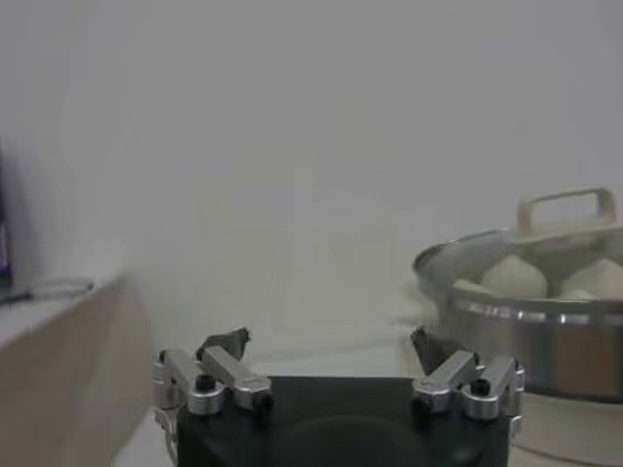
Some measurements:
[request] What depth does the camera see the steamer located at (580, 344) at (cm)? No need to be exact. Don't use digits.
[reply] twenty-nine centimetres
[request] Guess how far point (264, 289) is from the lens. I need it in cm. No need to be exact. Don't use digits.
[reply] seventy-four centimetres
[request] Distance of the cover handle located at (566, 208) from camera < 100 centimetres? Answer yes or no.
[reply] yes
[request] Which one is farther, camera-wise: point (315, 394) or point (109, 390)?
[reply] point (109, 390)
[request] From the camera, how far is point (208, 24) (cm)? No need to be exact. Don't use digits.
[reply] sixty-eight centimetres
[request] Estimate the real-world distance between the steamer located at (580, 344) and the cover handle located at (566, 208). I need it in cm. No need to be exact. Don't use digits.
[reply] forty-nine centimetres
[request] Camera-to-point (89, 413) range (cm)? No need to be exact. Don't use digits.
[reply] seventy-nine centimetres
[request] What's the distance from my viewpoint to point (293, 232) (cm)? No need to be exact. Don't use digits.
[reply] seventy-three centimetres
